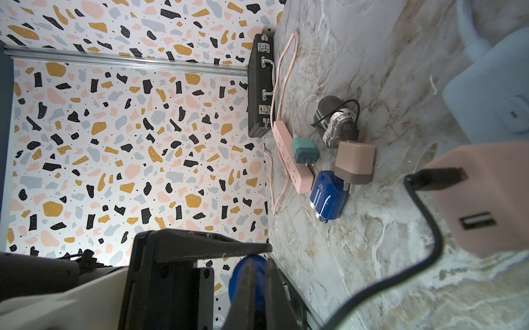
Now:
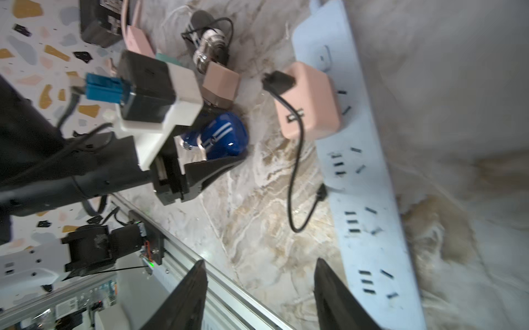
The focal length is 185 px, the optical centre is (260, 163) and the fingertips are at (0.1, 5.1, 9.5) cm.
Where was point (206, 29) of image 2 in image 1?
[333, 112]
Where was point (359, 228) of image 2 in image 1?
out of view
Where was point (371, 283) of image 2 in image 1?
out of view
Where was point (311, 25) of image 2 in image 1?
[477, 73]
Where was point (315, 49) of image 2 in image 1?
[495, 104]
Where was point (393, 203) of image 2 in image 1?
out of view
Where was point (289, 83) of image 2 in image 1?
[455, 178]
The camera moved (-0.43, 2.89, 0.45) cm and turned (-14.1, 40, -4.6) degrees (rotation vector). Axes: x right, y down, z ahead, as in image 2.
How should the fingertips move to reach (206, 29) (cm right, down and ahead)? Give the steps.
In image 1: (333, 112)
Lens distortion: small, but non-square pixels can throw off triangulation
Depth by eye ≈ 22.7 cm
Right of the camera ≈ -6.6 cm
Down from the camera ≈ -15.4 cm
Offset = (right, down, depth) - fingertips = (-6.6, -15.4, 22.7) - (0.1, 5.1, 9.5) = (-6.7, -20.5, 13.2) cm
Would closing now pinch that exact spot? no
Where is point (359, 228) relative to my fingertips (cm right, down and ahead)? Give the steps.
In image 1: out of view, so can't triangulate
Depth by eye ≈ 13.6 cm
Right of the camera ≈ 7.3 cm
Down from the camera ≈ 4.5 cm
Offset = (right, down, depth) - fingertips = (7.3, 4.5, 13.6) - (0.1, 5.1, 9.5) = (7.2, -0.6, 4.1) cm
Would closing now pinch that exact spot? no
